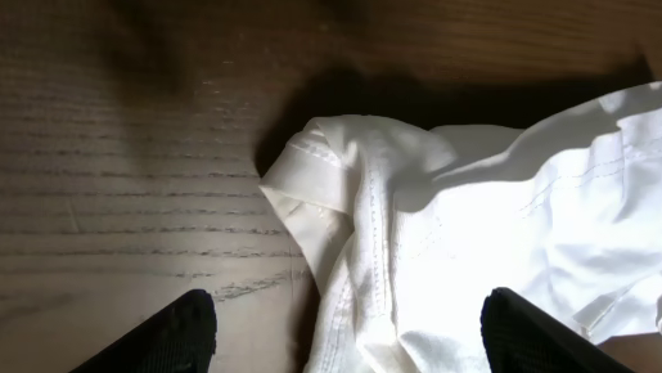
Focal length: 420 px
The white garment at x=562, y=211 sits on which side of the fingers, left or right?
right
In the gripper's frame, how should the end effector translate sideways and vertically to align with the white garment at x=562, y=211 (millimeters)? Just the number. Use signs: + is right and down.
(93, 25)
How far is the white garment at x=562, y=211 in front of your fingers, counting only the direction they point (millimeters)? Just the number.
81
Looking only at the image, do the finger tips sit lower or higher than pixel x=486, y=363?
higher
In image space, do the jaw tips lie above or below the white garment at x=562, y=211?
below
